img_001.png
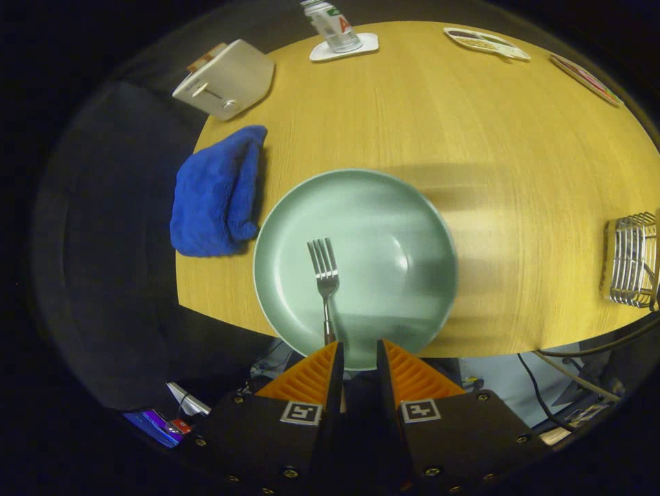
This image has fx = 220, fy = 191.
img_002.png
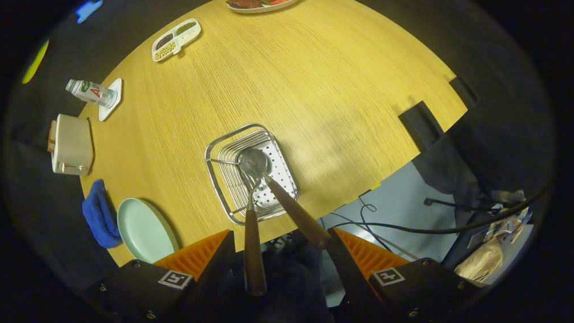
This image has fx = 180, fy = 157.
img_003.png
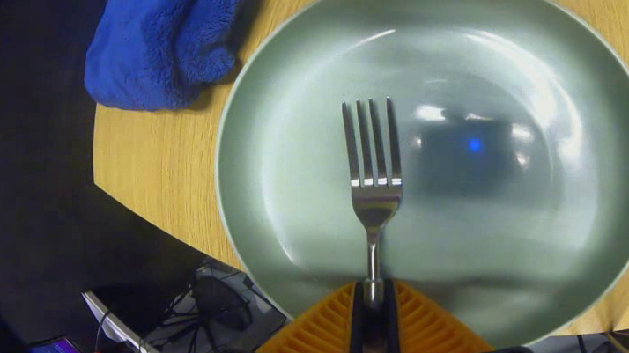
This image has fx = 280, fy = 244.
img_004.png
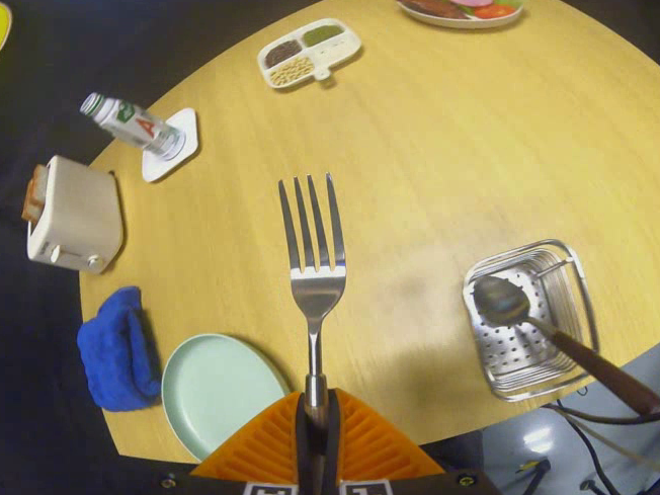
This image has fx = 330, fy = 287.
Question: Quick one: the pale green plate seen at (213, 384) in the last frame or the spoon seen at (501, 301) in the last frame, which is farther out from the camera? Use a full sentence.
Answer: Ranking the spoon seen at (501, 301) in the last frame and the pale green plate seen at (213, 384) in the last frame by depth, the farther comes out as the pale green plate.

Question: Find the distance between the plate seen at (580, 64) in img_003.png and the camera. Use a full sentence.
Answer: The plate seen at (580, 64) in img_003.png sits 6.8 cm from the camera.

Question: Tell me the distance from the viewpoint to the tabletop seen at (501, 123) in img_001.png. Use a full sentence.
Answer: Relative to the camera, the tabletop seen at (501, 123) in img_001.png sits at a depth of 15.1 cm.

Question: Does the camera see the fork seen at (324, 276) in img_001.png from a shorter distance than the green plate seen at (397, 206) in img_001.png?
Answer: No.

